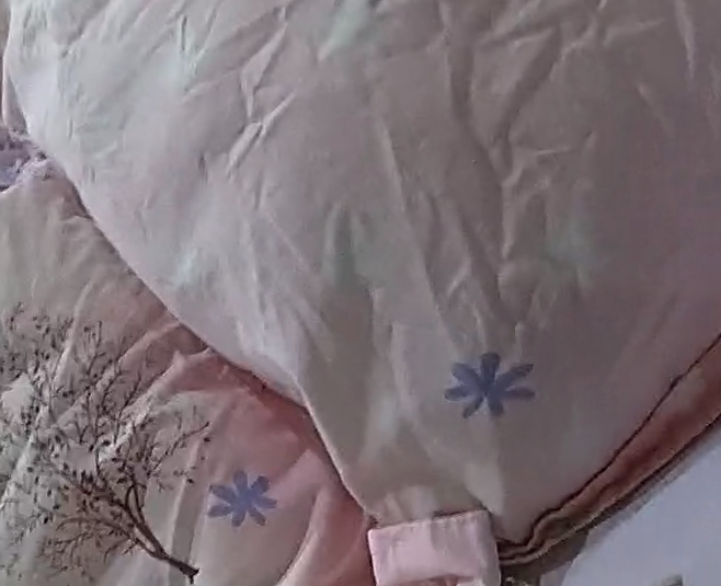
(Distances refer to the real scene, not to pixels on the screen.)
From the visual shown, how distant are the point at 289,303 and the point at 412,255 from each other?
0.138ft

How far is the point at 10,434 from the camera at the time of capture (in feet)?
0.88

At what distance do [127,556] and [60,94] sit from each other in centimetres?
19.4

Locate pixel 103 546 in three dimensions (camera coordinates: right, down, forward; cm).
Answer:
(-11.6, 10.5, 26.7)

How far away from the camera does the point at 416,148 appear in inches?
6.85

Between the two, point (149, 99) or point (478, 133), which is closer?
point (478, 133)

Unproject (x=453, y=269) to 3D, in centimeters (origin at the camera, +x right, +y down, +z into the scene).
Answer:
(2.5, -0.7, 18.4)

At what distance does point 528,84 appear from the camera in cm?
16.1

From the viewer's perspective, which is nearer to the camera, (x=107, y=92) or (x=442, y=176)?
(x=442, y=176)

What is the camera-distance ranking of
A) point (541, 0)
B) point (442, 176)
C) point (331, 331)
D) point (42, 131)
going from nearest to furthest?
point (541, 0) → point (442, 176) → point (331, 331) → point (42, 131)

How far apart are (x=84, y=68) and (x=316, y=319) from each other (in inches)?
5.10

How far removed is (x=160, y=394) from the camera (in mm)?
276

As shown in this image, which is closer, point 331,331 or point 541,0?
point 541,0

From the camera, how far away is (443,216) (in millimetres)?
179

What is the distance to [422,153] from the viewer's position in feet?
0.57

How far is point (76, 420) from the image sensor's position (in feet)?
0.88

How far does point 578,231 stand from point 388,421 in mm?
85

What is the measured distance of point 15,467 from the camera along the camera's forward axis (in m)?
0.27

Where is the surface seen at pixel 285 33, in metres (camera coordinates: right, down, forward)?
(-0.022, -0.072, 0.176)

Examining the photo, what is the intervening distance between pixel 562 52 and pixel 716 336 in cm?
9.9

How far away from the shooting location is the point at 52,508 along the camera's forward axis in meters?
0.26

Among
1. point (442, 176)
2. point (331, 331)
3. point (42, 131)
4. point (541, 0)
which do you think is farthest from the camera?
point (42, 131)
